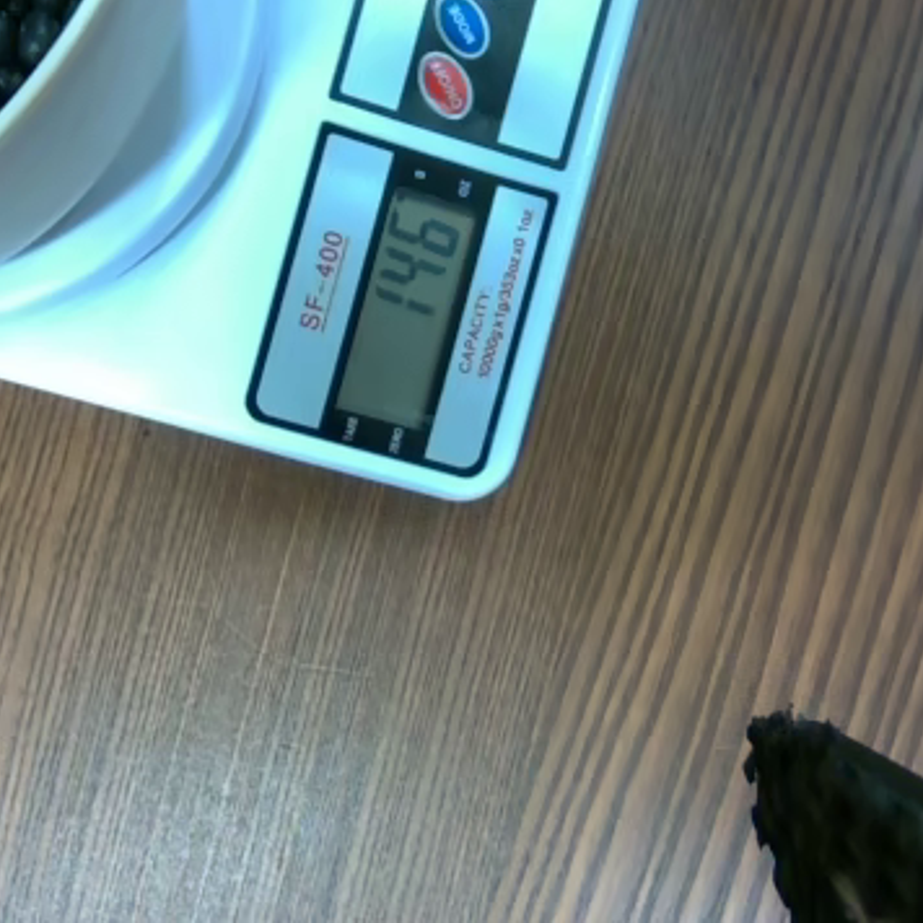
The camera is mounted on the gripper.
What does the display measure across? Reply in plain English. Around 2 centimetres across.
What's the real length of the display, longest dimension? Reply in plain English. Best guess, 5 centimetres.
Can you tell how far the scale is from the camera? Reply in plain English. Somewhere near 19 centimetres.
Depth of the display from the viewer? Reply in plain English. Somewhere near 19 centimetres.
